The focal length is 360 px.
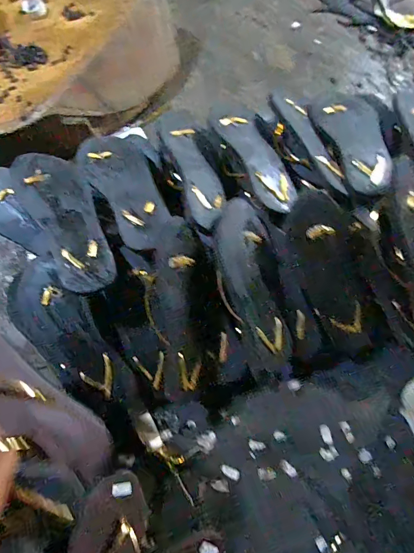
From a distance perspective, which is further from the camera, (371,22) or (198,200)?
(371,22)

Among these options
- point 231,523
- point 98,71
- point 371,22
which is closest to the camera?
point 231,523

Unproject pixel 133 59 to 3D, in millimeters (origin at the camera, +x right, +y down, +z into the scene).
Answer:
(-138, -411, 670)

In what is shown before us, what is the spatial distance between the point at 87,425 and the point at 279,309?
30.8cm

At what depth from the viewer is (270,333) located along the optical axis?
1.628ft

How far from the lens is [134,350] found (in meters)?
0.522

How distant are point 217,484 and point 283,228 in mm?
372

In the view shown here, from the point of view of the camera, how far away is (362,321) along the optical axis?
0.537 m

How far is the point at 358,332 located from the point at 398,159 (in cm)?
26.1

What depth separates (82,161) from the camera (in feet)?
1.785

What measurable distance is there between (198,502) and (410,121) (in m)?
0.652

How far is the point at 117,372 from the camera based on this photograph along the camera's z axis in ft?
1.689

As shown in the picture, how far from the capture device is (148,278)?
20.39 inches

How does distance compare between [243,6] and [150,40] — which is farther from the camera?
[243,6]

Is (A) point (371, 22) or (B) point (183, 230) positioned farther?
(A) point (371, 22)

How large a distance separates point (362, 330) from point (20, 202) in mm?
543

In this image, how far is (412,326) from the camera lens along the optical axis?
0.518 metres

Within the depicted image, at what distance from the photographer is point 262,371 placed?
0.540m

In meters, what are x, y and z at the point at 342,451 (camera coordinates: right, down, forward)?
(0.196, 0.252, 0.519)

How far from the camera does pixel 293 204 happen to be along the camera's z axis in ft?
1.639

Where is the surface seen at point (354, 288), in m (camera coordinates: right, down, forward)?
(0.220, 0.018, 0.535)

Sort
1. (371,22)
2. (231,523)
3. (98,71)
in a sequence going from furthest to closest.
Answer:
1. (371,22)
2. (98,71)
3. (231,523)

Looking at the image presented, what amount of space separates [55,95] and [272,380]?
598 millimetres
